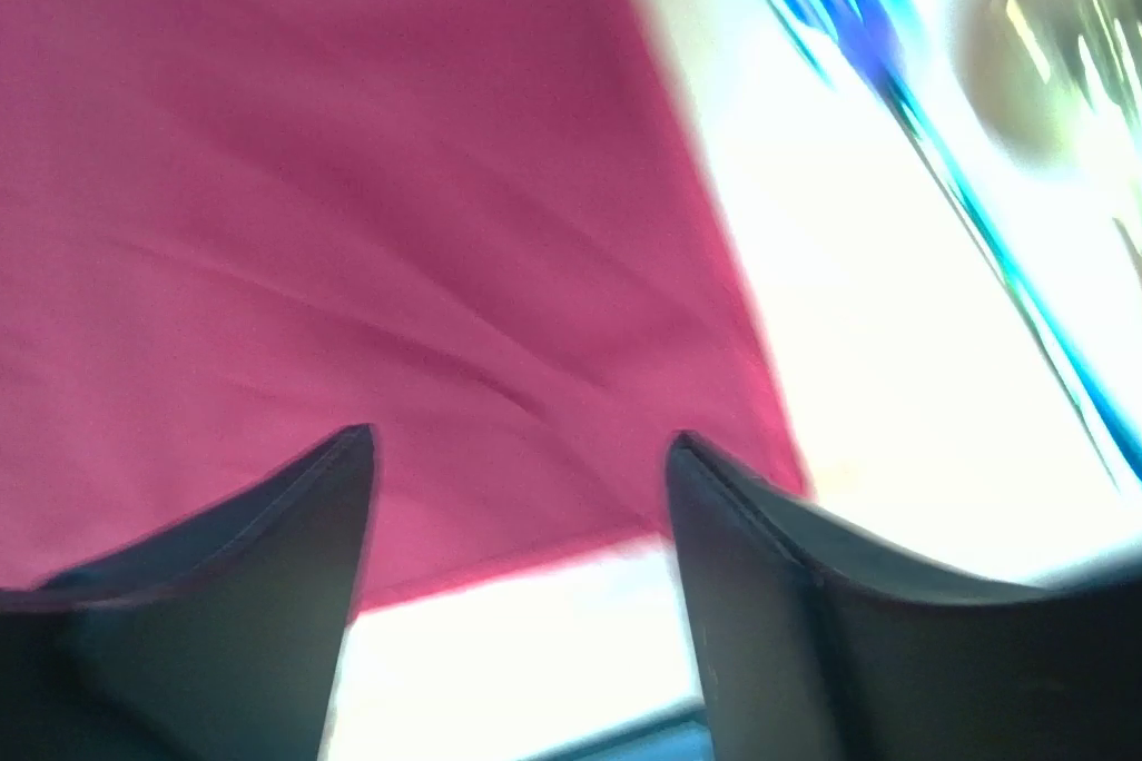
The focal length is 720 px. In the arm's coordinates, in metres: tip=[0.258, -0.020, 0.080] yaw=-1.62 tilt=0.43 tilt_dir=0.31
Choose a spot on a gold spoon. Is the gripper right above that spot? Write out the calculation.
Gold spoon: pixel (1063, 45)
Spot straight below the gripper: (556, 309)
Offset right in the image ≈ 0.113 m
Offset up in the image ≈ 0.072 m
Image right, in the arm's axes = (cos(yaw), sin(yaw)) = (cos(-1.62), sin(-1.62)) = (-0.049, -0.999)
Image up, in the arm's axes = (-sin(yaw), cos(yaw)) = (0.999, -0.049)
Move = offset right × image right + offset up × image up = 0.113 × (-0.049, -0.999) + 0.072 × (0.999, -0.049) = (0.066, -0.116) m
New position = tip + move = (0.258, -0.020) + (0.066, -0.116) = (0.324, -0.136) m
Distance to move = √(0.066² + (-0.116)²) = 0.133 m
Lined up (within 0.02 m)? 0.133 ≥ 0.02, so no
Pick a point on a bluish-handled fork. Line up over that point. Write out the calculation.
Bluish-handled fork: pixel (987, 210)
Spot straight below the gripper: (556, 309)
Offset right in the image ≈ 0.107 m
Offset up in the image ≈ 0.033 m
Image right, in the arm's axes = (cos(yaw), sin(yaw)) = (cos(-1.62), sin(-1.62)) = (-0.049, -0.999)
Image up, in the arm's axes = (-sin(yaw), cos(yaw)) = (0.999, -0.049)
Move = offset right × image right + offset up × image up = 0.107 × (-0.049, -0.999) + 0.033 × (0.999, -0.049) = (0.028, -0.109) m
New position = tip + move = (0.258, -0.020) + (0.028, -0.109) = (0.286, -0.129) m
Distance to move = √(0.028² + (-0.109)²) = 0.113 m
Already lined up (within 0.02 m)? 0.113 ≥ 0.02, so no
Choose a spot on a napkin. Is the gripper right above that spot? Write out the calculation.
Napkin: pixel (234, 245)
Spot straight below the gripper: (556, 309)
Offset right in the image ≈ -0.098 m
Offset up in the image ≈ 0.015 m
Image right, in the arm's axes = (cos(yaw), sin(yaw)) = (cos(-1.62), sin(-1.62)) = (-0.049, -0.999)
Image up, in the arm's axes = (-sin(yaw), cos(yaw)) = (0.999, -0.049)
Move = offset right × image right + offset up × image up = -0.098 × (-0.049, -0.999) + 0.015 × (0.999, -0.049) = (0.020, 0.097) m
New position = tip + move = (0.258, -0.020) + (0.020, 0.097) = (0.278, 0.077) m
Distance to move = √(0.020² + 0.097²) = 0.099 m
Lined up (within 0.02 m)? 0.099 ≥ 0.02, so no
